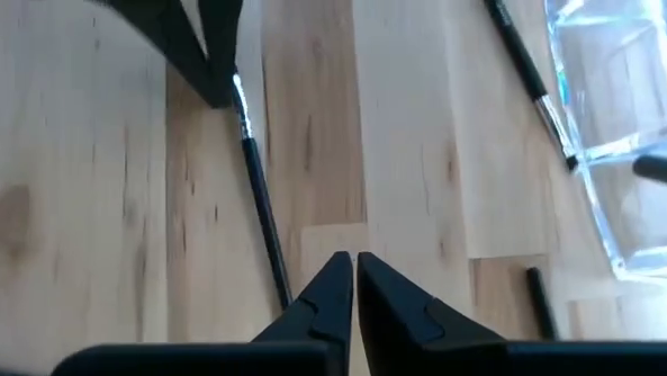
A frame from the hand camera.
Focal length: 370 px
Scanning sideways across the image, starting from which edge, right or left, would the dark-handled makeup brush seen at (517,52) turn up later?
Answer: left
Packing a shelf left to right in the order shown in the photo, does the dark-handled makeup brush seen at (517,52) go in after or before the dark handle seen at (258,184)?
Answer: after
